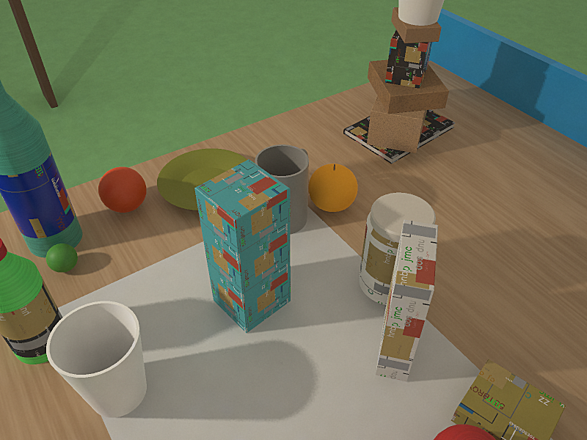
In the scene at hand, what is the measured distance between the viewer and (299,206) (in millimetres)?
748

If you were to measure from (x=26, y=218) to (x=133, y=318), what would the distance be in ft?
0.86

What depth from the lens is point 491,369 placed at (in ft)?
1.92

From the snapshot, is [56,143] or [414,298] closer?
[414,298]

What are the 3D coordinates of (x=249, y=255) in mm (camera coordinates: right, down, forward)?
(-48, 38, 564)

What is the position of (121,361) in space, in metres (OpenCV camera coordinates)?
(-0.164, 0.136, 0.499)

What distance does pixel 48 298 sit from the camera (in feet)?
1.94

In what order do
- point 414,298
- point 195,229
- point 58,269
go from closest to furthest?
1. point 414,298
2. point 58,269
3. point 195,229

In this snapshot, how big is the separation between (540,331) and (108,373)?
51.0 centimetres

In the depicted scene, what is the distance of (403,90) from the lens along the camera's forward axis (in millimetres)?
856

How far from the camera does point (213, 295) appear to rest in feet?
2.21

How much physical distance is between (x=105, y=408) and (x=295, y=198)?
35.4cm

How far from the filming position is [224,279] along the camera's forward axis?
617mm

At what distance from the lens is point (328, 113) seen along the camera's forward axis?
1.01 meters

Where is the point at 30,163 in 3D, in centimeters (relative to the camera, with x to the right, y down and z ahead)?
(-32.2, -6.9, 64.0)

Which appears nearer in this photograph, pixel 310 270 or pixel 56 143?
pixel 310 270

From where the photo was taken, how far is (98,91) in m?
2.69

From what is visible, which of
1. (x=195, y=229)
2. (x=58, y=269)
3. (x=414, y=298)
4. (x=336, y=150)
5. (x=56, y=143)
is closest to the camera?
(x=414, y=298)

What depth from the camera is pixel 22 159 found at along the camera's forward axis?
63.0 cm

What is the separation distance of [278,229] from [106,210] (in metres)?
0.36

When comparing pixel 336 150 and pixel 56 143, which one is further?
pixel 56 143

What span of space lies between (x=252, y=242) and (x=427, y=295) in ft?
0.61

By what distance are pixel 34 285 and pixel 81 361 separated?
9.6cm
